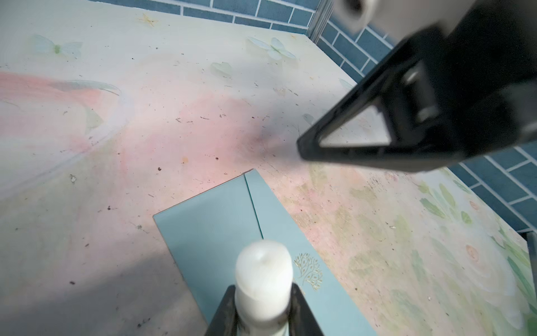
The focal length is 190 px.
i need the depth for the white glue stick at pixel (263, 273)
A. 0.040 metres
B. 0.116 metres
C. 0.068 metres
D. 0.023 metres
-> C
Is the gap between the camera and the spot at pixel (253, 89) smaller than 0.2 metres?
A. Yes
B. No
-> B
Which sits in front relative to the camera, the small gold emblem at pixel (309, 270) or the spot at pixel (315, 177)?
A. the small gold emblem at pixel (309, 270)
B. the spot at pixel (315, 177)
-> A
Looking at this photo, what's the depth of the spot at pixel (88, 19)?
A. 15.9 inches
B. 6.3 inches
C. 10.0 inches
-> C
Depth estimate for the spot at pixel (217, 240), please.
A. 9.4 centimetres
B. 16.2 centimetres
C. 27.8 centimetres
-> B
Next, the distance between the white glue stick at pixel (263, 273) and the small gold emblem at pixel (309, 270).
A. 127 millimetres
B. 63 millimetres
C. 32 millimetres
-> A
